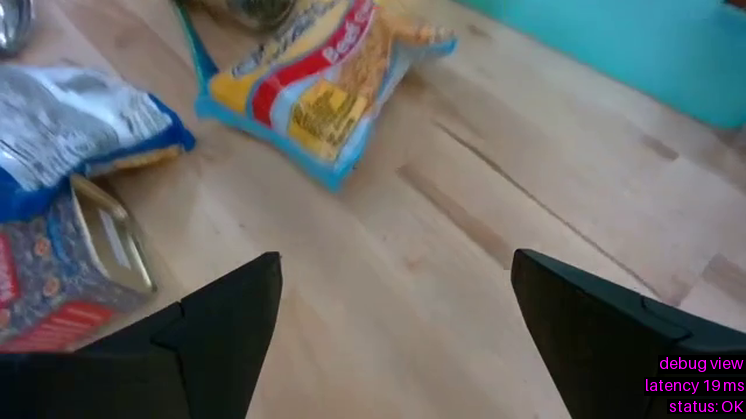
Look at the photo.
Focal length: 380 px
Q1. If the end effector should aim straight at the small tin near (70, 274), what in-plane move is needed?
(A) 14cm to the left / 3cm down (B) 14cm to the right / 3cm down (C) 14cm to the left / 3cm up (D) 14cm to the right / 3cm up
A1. (A) 14cm to the left / 3cm down

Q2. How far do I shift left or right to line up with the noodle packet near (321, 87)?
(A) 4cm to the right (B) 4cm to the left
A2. (B) 4cm to the left

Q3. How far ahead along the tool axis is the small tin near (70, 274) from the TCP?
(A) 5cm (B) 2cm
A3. (A) 5cm

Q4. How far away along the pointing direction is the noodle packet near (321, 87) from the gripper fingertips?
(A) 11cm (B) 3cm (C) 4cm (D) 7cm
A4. (A) 11cm

